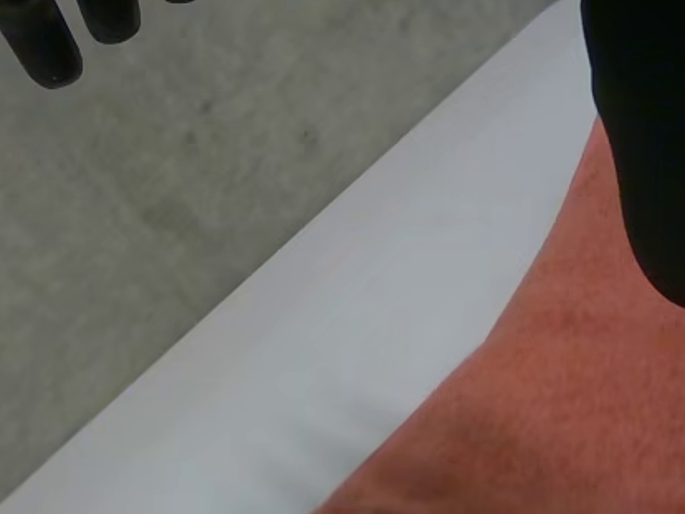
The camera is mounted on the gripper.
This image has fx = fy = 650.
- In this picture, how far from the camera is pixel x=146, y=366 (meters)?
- 0.639 meters.
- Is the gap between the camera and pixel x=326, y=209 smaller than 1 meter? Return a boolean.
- True
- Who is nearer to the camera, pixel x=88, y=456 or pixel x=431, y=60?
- Pixel x=88, y=456.
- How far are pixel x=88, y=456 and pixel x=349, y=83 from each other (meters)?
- 0.482 meters.
